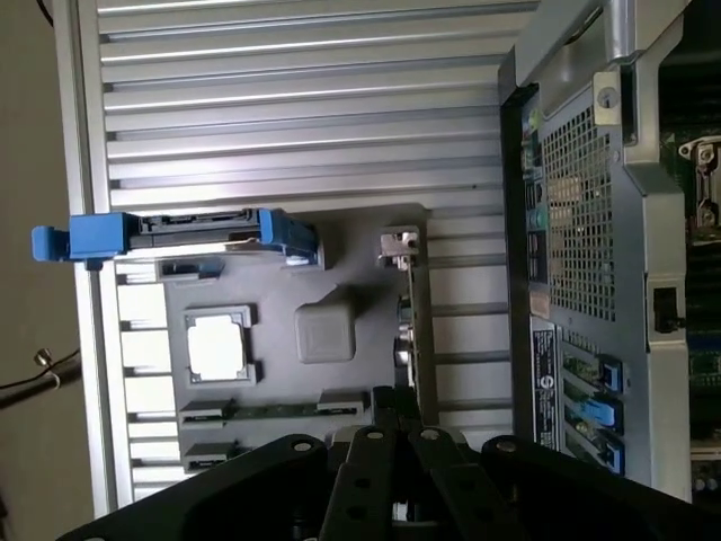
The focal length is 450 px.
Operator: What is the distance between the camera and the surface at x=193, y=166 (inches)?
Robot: 14.4
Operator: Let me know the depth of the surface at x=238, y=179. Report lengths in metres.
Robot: 0.364
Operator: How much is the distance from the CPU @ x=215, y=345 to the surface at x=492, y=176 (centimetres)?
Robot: 25.7
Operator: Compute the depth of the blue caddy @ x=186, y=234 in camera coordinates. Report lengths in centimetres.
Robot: 21.0
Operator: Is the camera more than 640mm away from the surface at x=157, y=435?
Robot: No.
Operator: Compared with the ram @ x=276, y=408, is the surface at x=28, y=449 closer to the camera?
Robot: No.
